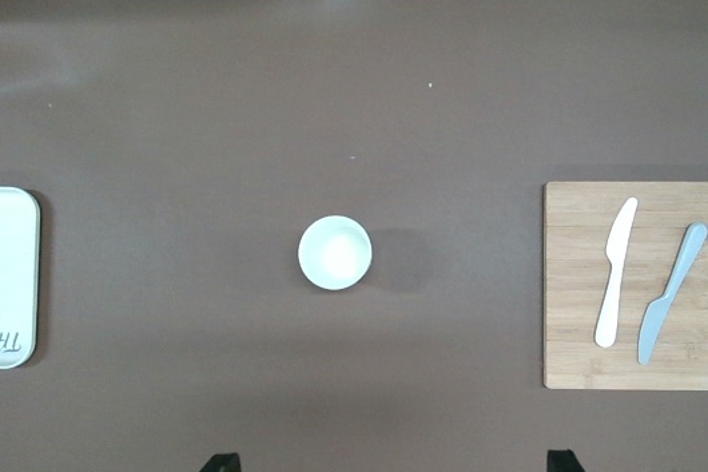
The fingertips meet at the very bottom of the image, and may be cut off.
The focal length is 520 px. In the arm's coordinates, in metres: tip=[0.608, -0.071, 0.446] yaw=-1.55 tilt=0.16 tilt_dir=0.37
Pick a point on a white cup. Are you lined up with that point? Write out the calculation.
White cup: pixel (334, 252)
Spot straight below the gripper: (436, 334)
Gap right in the image ≈ -0.109 m
Gap up in the image ≈ 0.095 m
Image right, in the arm's axes = (cos(yaw), sin(yaw)) = (cos(-1.55), sin(-1.55)) = (0.021, -1.000)
Image up, in the arm's axes = (-sin(yaw), cos(yaw)) = (1.000, 0.021)
Move = gap right × image right + gap up × image up = -0.109 × (0.021, -1.000) + 0.095 × (1.000, 0.021) = (0.093, 0.111) m
Target = tip + move = (0.608, -0.071) + (0.093, 0.111) = (0.701, 0.040) m
Length of the move = √(0.093² + 0.111²) = 0.145 m
Lined up (within 0.02 m)? 0.145 ≥ 0.02, so no
